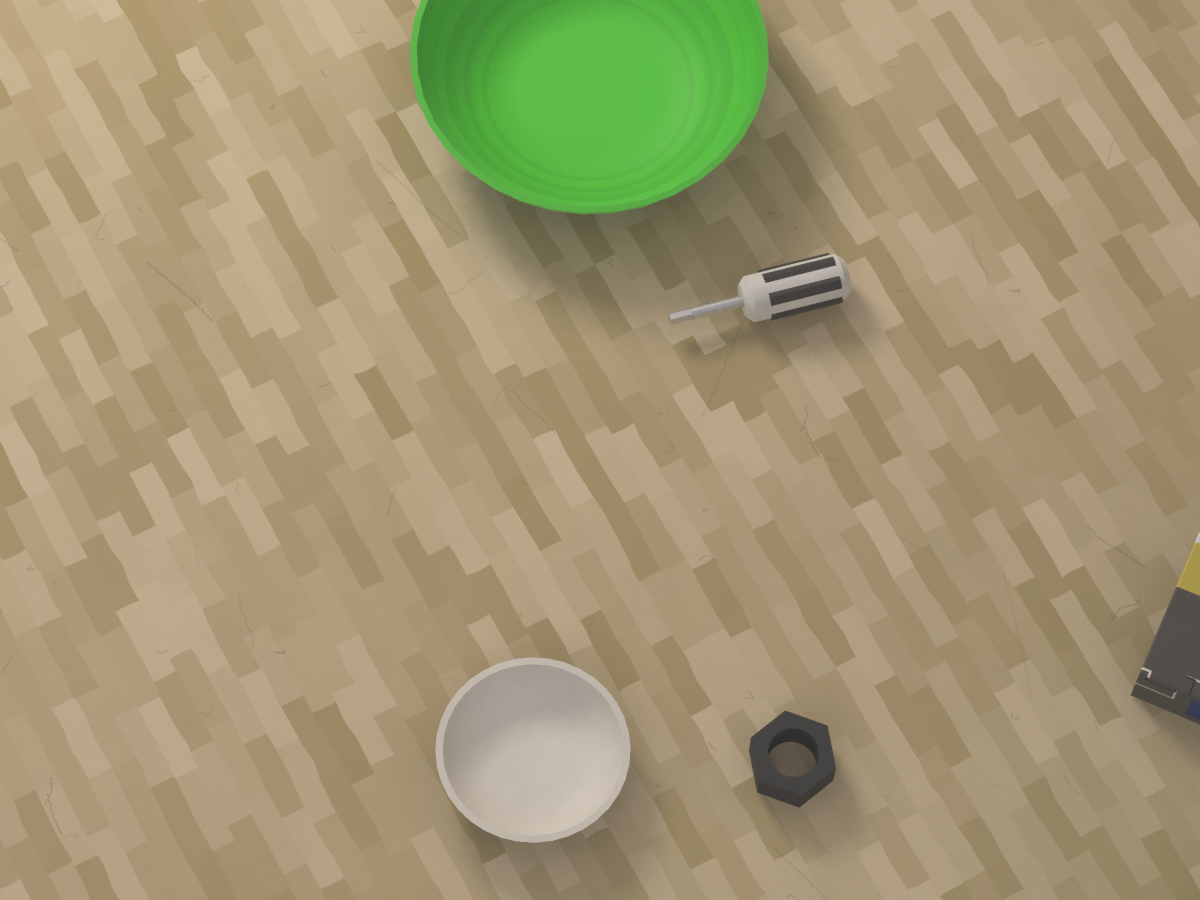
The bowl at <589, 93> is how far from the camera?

That's 1.76m.

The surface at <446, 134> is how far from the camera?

That's 1.72m.

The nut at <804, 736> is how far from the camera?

That's 1.63m.

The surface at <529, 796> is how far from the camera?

That's 1.63m.

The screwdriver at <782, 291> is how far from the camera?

That's 1.70m.

